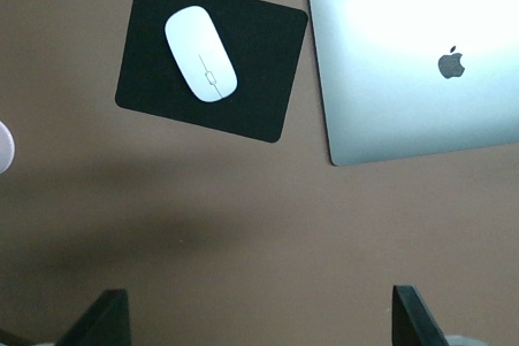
Relative to where the hand is now, is the white mouse left or right?
Answer: Left.
Relative to my fingertips, how far to the side is the black mousepad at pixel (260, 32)? (Unit: inches)
Answer: Left 1.0 in.
Operator question: is the silver-grey laptop to the gripper's left in this view? Answer yes or no.
Answer: No.
Let me know the depth of the black mousepad. (Unit: inches)
Answer: 20.7 in.
up or down, end-effector frame, gripper line to the white mouse, how far
(Unit: inches)
Answer: Up 5.5 in.
How far does the arm still need to advance before the fingertips are even with the white mouse? (Unit: inches)
Answer: 14.1 in.
How far back from the lens is the silver-grey laptop? (Unit: inches)
Answer: 20.4 in.
